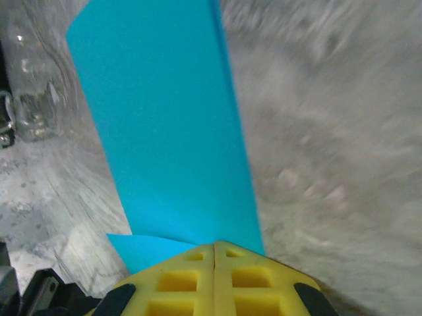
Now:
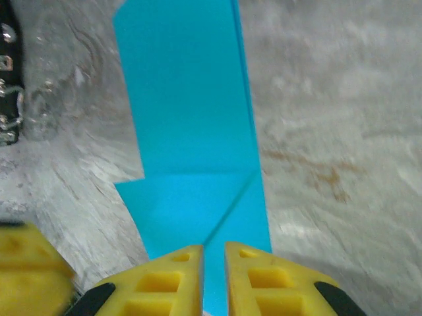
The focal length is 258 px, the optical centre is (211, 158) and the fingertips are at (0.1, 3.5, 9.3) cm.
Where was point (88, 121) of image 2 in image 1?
[70, 144]
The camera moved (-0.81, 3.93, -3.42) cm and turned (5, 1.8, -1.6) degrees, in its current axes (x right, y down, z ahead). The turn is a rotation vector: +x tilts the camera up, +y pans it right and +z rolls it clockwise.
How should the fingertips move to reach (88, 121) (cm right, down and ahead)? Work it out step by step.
Match in image 1: (70, 144)
Lens distortion: small
Corrected for the turn = (70, 144) rotated by (-5, -1.8, 1.6) degrees = (60, 162)
Parallax in y = 162 - 121 = 41 px
Pixels from centre = 162 - 158 = 4 px
Depth = (focal length * move down - pixels from centre * move ahead) / parallax = (258 * 3.93 - 4 * (-3.42)) / 41 = (1013.94 - (-13.68)) / 41 = 1027.62 / 41 = 25.1 cm
Right of the camera = (x - centre x) * depth / focal length = (88 - 211) * 25.1 / 258 = -12.0 cm
Down from the camera = (y - centre y) * depth / focal length = (121 - 158) * 25.1 / 258 = -3.6 cm
From the fingertips = (right, down, depth) - fingertips = (-12.0, -3.6, 25.1) - (0.1, 3.5, 9.3) = (-12.1, -7.1, 15.8) cm
Would the fingertips close on that exact spot? no
